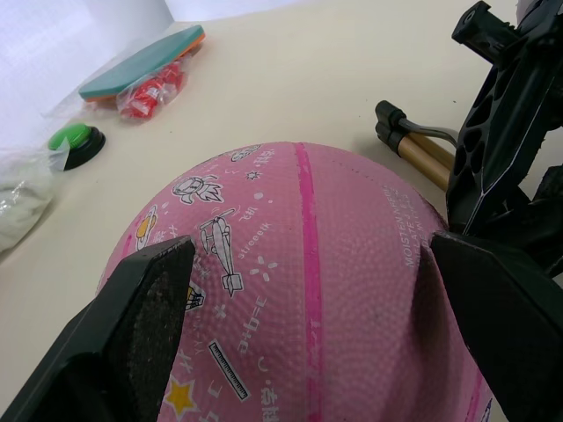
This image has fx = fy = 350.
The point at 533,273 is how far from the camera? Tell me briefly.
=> Estimated at 0.067 m.
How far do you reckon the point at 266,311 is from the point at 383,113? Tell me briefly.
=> About 0.296 m.
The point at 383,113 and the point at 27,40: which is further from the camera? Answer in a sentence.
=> The point at 27,40 sits farther back.
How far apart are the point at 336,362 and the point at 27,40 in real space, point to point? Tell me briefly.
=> Roughly 0.842 m in a straight line.
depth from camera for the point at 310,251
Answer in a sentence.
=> The depth is 0.095 m.
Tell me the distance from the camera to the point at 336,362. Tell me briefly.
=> 0.086 m.
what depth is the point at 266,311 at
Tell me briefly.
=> Roughly 0.092 m from the viewpoint.
